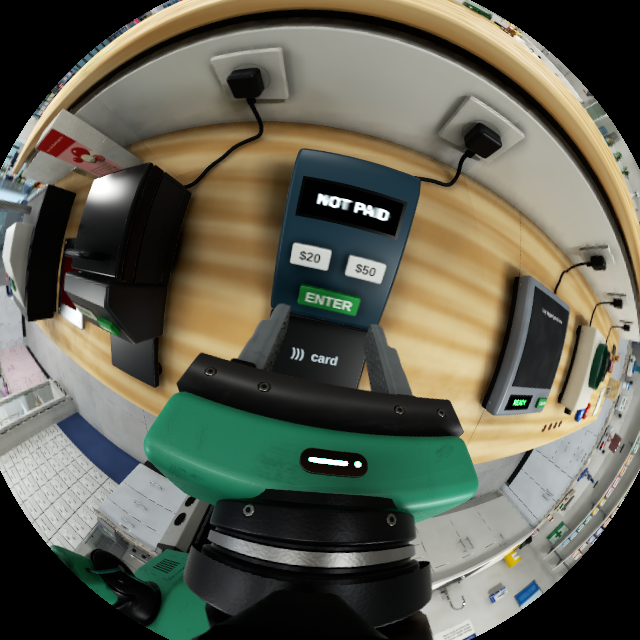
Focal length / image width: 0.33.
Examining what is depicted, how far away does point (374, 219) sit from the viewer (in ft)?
0.565

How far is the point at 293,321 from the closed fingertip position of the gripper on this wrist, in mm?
78

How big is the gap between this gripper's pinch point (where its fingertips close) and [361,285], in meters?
0.064

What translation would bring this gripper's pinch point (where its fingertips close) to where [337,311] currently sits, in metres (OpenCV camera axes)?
(0.011, -0.013, 0.045)

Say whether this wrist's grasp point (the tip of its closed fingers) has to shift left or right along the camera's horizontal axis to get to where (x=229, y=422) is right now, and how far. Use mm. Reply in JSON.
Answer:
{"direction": "left", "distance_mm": 33}

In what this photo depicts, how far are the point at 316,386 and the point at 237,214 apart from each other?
0.251m

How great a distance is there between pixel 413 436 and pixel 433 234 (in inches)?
10.47

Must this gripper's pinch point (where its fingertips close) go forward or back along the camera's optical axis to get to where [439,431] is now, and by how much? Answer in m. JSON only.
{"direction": "back", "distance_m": 0.101}

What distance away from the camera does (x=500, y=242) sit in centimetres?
24.3

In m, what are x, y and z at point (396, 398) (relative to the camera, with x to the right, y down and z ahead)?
(0.030, 0.031, 0.077)

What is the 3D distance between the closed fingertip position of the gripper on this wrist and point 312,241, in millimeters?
81

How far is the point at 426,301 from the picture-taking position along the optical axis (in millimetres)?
253

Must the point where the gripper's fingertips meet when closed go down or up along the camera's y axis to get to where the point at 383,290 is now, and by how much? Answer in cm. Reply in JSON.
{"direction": "up", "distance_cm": 3.4}

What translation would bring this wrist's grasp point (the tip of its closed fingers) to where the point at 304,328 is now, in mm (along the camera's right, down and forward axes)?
(-24, 5, 71)

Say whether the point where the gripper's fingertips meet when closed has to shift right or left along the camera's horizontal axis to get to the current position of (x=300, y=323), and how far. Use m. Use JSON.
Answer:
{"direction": "left", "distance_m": 0.028}

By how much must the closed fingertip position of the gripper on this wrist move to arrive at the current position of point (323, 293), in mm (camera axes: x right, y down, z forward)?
(-3, -30, 37)

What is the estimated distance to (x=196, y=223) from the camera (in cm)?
23.7

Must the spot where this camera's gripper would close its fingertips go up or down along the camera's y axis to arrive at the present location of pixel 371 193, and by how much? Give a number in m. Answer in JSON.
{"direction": "up", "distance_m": 0.116}

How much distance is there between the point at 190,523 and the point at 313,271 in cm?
79.7

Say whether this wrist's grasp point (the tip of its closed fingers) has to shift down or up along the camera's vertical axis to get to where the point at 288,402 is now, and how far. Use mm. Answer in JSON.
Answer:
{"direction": "down", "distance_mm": 23}
